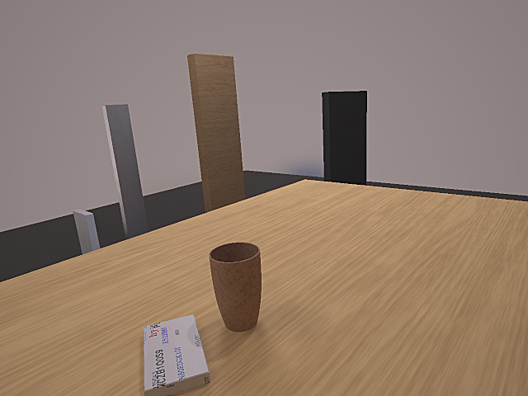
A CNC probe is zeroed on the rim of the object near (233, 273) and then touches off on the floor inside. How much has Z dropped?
around 8.6 centimeters
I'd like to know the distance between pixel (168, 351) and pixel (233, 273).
around 9.9 centimeters
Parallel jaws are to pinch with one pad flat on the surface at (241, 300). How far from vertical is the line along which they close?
around 85°
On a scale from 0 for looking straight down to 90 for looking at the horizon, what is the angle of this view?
around 75°
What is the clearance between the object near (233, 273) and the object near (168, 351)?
around 2.9 centimeters
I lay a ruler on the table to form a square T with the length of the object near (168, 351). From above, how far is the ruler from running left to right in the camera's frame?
around 18°
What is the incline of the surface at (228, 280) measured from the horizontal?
around 89°
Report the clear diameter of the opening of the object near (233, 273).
around 5.3 centimeters
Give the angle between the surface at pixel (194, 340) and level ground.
around 0°
